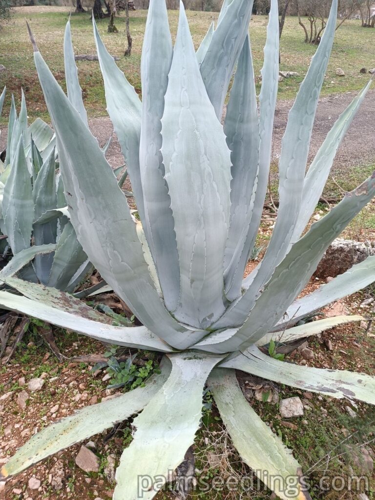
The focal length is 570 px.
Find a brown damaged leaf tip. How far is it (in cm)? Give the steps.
Location: (32, 38)
Edge pixels: (25, 19), (36, 51)
Size in pixels = √((36 − 25)² + (51 − 19)²) = 34 px
Actual size ≈ 10.7 cm
Distance = focal length × actual size ÷ size in pixels = 570 × 10.7 ÷ 34 = 179.4 cm
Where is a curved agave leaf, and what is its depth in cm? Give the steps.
Location: (196, 184)
Edge pixels: (181, 2), (204, 327)
Size in pixels = √((204 − 181)² + (327 − 2)²) = 326 px
Actual size ≈ 116.5 cm
Distance = focal length × actual size ÷ size in pixels = 570 × 116.5 ÷ 326 = 203.7 cm
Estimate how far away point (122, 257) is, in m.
2.090
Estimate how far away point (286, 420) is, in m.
2.360
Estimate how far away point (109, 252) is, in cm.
207.4
